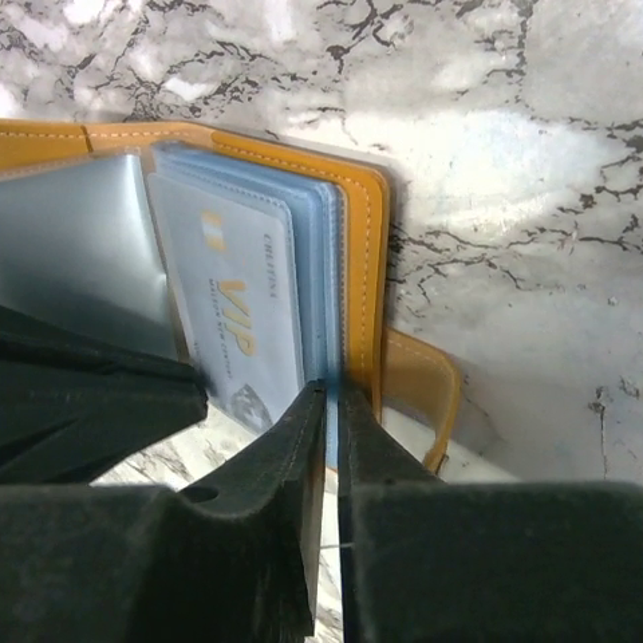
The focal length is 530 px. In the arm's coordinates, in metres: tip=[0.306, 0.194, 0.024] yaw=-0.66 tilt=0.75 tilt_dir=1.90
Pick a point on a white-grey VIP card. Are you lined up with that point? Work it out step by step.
White-grey VIP card: at (229, 251)
Going straight down, the gripper lands at: (334, 393)
Gap right in the picture ~ -0.026 m
Gap up in the picture ~ 0.040 m
Picture right, in the arm's axes = (cos(yaw), sin(yaw)) = (cos(-0.66), sin(-0.66)) = (0.790, -0.613)
Picture up, in the arm's axes = (-sin(yaw), cos(yaw)) = (0.613, 0.790)
Move = gap right * picture right + gap up * picture up = -0.026 * (0.790, -0.613) + 0.040 * (0.613, 0.790) = (0.004, 0.048) m
New position = tip + move = (0.306, 0.194) + (0.004, 0.048) = (0.310, 0.242) m
Distance to move = sqrt(0.004**2 + 0.048**2) = 0.048 m
Lined up (within 0.02 m)? 0.048 >= 0.02, so no
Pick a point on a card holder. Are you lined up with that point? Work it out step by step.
Card holder: at (386, 361)
Going straight down, the gripper lands at: (334, 393)
Gap right in the picture ~ 0.012 m
Gap up in the picture ~ 0.011 m
Picture right, in the arm's axes = (cos(yaw), sin(yaw)) = (cos(-0.66), sin(-0.66)) = (0.790, -0.613)
Picture up, in the arm's axes = (-sin(yaw), cos(yaw)) = (0.613, 0.790)
Move = gap right * picture right + gap up * picture up = 0.012 * (0.790, -0.613) + 0.011 * (0.613, 0.790) = (0.016, 0.001) m
New position = tip + move = (0.306, 0.194) + (0.016, 0.001) = (0.322, 0.195) m
Distance to move = sqrt(0.016**2 + 0.001**2) = 0.016 m
Lined up (within 0.02 m)? 0.016 < 0.02, so yes
